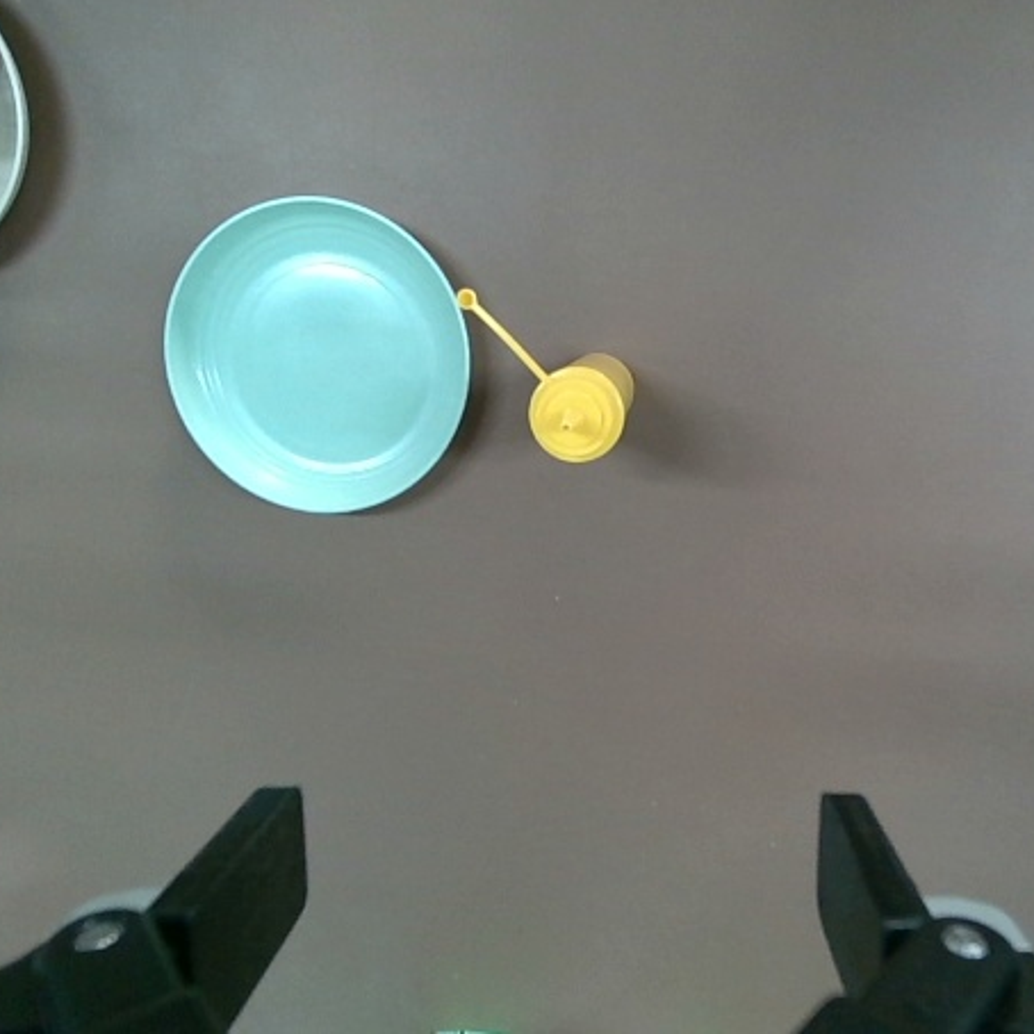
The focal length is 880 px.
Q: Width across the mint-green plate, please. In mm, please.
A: 195
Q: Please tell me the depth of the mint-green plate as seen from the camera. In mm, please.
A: 570
